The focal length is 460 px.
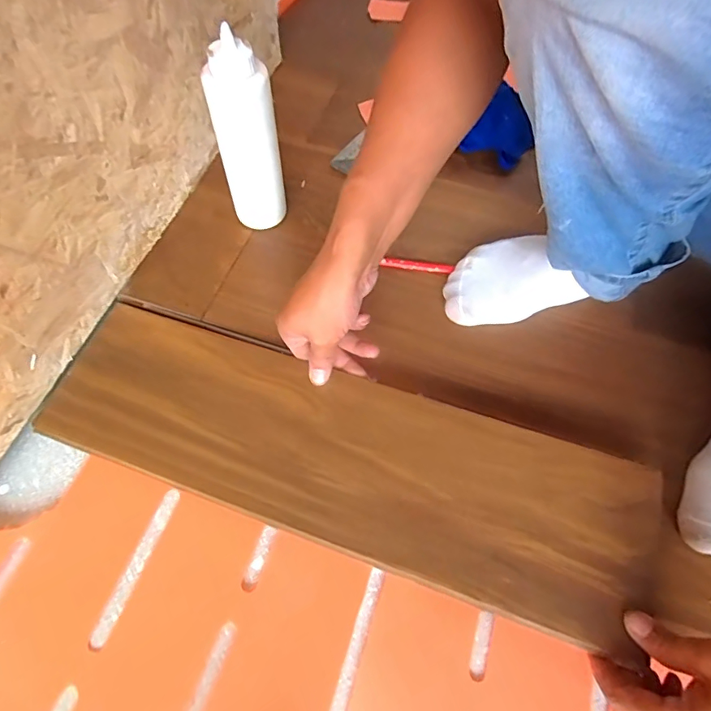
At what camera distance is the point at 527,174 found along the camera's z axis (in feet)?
2.051

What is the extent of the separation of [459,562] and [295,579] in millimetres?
146

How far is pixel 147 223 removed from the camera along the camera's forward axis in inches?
20.88

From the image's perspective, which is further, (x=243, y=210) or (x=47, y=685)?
(x=243, y=210)

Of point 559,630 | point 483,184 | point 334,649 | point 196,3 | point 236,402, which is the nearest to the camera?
point 559,630

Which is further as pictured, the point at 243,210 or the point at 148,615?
the point at 243,210

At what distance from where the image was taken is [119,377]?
18.35 inches

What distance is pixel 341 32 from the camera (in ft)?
2.500

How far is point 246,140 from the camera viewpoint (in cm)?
48.5

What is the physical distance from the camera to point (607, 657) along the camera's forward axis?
1.123 feet

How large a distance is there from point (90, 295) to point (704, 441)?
0.637 m

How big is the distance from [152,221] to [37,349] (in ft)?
0.636

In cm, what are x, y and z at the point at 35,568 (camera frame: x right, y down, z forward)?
(-27.7, 18.4, 39.9)

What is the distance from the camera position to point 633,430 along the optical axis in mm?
466

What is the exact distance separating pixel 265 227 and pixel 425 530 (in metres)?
0.391

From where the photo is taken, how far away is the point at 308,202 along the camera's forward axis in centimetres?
58.5

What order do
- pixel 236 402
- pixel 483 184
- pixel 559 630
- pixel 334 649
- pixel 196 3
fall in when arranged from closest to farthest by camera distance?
pixel 559 630 → pixel 334 649 → pixel 236 402 → pixel 196 3 → pixel 483 184

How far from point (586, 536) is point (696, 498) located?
0.123 m

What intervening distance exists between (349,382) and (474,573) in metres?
0.200

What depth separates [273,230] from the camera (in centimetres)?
56.7

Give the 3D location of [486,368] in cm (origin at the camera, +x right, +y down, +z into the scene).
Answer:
(14.3, 1.5, 50.2)

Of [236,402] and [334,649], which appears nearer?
[334,649]

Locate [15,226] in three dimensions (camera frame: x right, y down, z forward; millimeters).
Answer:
(-276, -104, 374)
